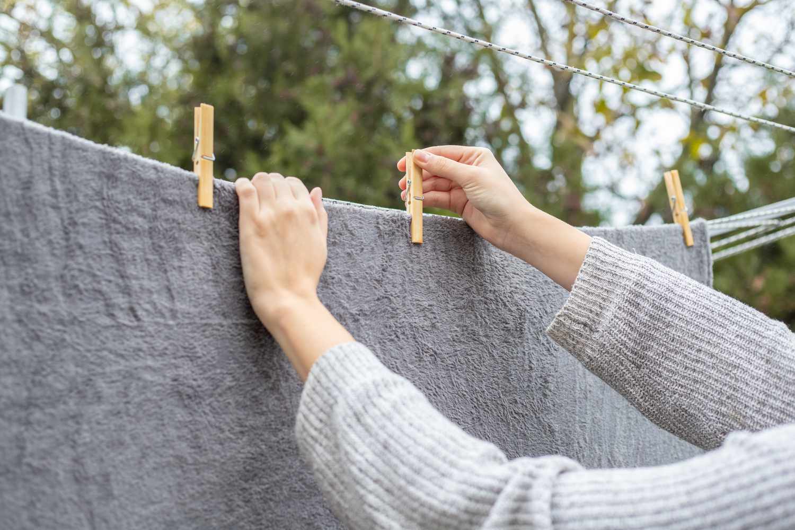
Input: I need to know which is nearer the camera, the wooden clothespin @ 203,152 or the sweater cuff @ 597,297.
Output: The wooden clothespin, it seems.
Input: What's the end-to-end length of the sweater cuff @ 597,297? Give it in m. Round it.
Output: 0.10 metres or so.
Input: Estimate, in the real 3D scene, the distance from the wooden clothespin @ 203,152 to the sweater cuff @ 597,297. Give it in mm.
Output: I'd say 380 millimetres.
